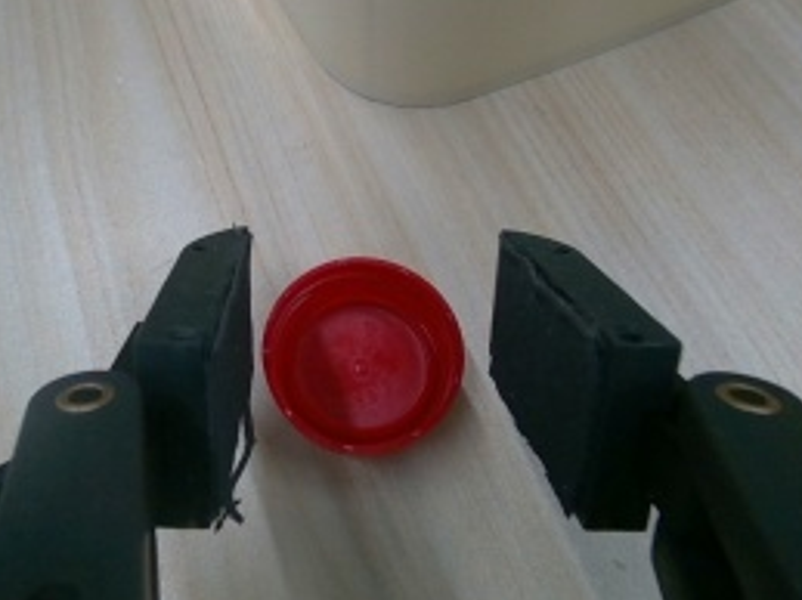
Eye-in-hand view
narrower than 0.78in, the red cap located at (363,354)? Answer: no
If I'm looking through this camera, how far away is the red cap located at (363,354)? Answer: about 0.117m
